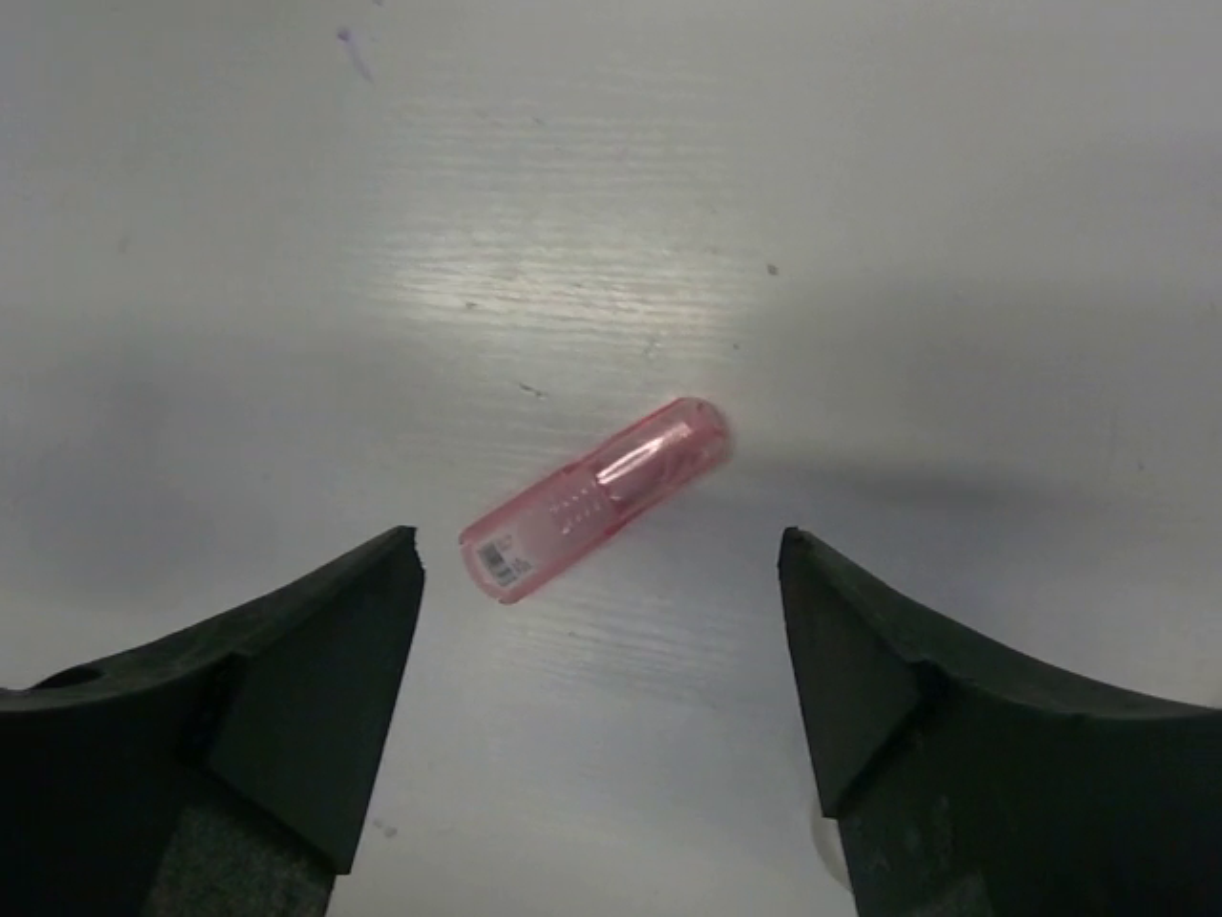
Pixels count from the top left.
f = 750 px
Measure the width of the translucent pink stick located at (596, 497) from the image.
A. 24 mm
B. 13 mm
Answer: A
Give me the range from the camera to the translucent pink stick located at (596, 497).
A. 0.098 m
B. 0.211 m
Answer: B
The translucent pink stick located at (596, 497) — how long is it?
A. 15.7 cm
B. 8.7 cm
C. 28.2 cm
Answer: B
